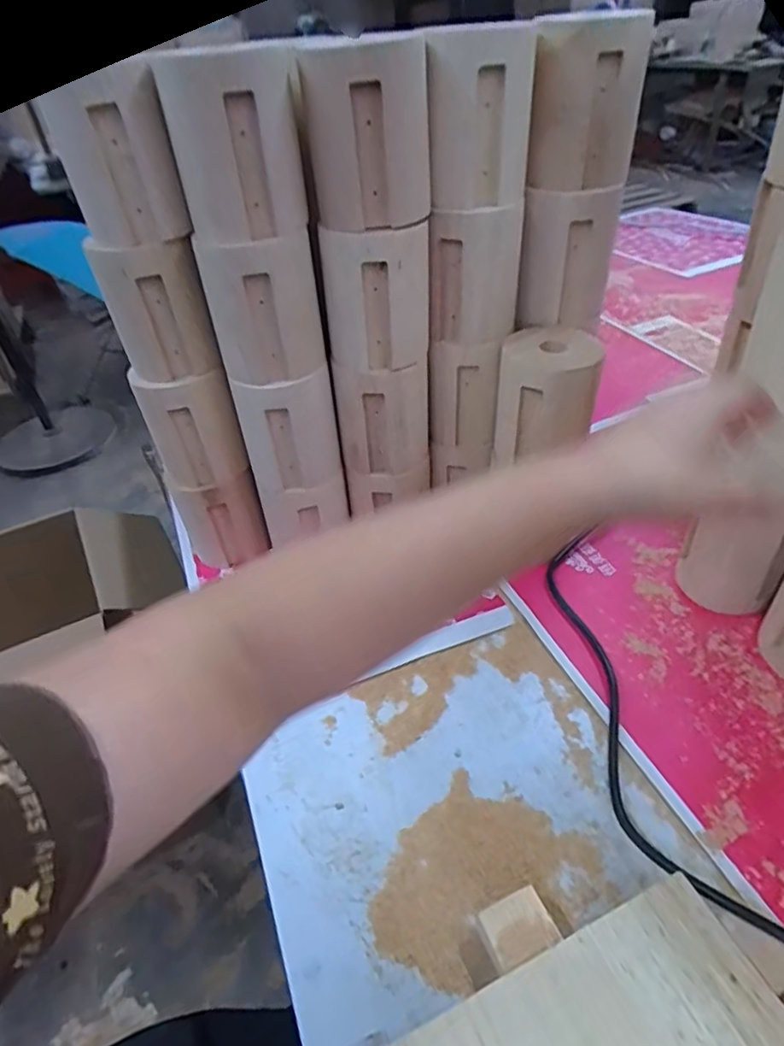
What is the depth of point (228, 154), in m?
0.342
